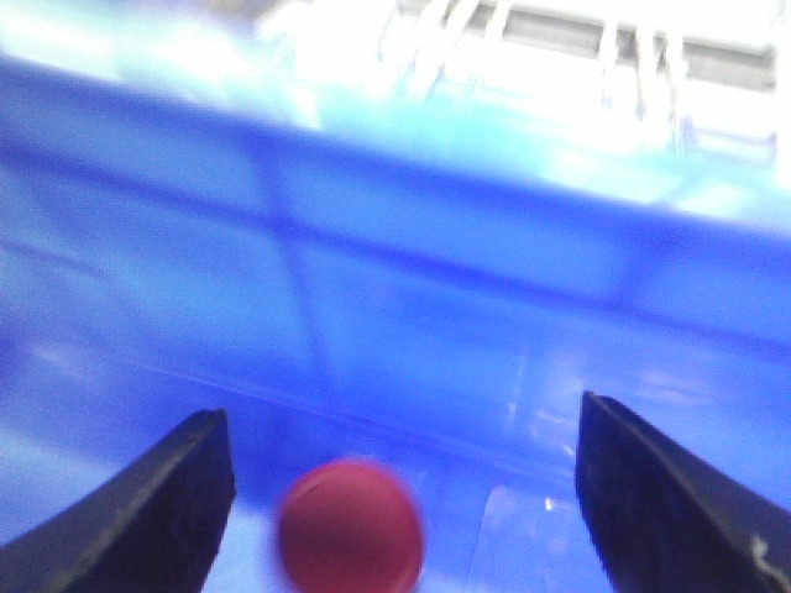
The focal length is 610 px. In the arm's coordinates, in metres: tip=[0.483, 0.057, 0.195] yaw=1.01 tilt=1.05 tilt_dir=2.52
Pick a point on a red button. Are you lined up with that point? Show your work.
Red button: pixel (350, 538)
Where the gripper would land if it went straight down: (385, 539)
Offset right in the image ≈ -0.010 m
Offset up in the image ≈ 0.001 m
Image right, in the arm's axes = (cos(yaw), sin(yaw)) = (cos(1.01), sin(1.01)) = (0.532, 0.847)
Image up, in the arm's axes = (-sin(yaw), cos(yaw)) = (-0.847, 0.532)
Move = offset right × image right + offset up × image up = -0.010 × (0.532, 0.847) + 0.001 × (-0.847, 0.532) = (-0.006, -0.008) m
Goal = tip + move = (0.483, 0.057) + (-0.006, -0.008) = (0.477, 0.049) m
Distance to move = √((-0.006)² + (-0.008)²) = 0.010 m
Lined up (within 0.02 m)? 0.010 < 0.02, so yes
